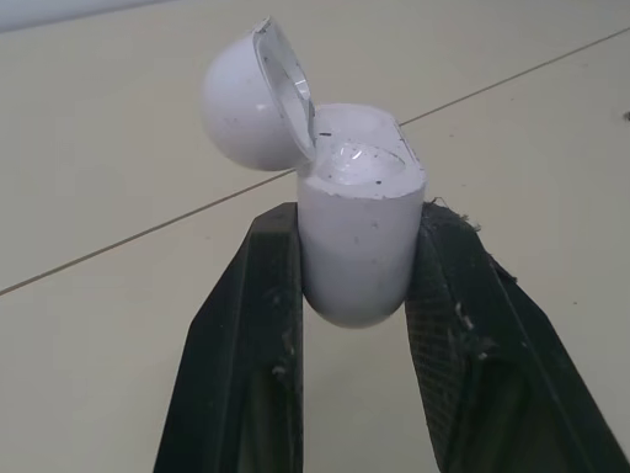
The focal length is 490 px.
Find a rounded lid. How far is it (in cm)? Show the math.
Location: (257, 109)
Opposite edges: (240, 40), (272, 169)
Size in pixels = sqrt((272 - 240)**2 + (169 - 40)**2) = 133 px
Real size ~ 2.0 cm
Depth = focal length * real size / size in pixels = 490 * 2.0 / 133 = 7.4 cm
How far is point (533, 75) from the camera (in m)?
0.398
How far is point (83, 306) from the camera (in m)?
0.209
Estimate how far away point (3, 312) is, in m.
0.206
